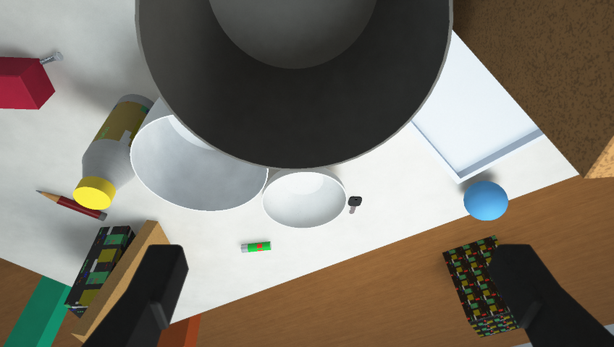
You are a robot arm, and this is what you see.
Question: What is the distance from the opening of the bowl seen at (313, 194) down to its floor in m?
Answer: 0.040

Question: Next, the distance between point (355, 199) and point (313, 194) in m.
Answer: 0.067

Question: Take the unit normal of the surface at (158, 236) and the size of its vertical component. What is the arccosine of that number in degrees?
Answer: 76

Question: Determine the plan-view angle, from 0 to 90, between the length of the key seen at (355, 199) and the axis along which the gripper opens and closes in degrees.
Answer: 83

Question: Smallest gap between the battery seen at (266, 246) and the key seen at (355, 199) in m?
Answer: 0.146

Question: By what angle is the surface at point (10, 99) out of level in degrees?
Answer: 0

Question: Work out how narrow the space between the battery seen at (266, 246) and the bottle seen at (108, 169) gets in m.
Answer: 0.256

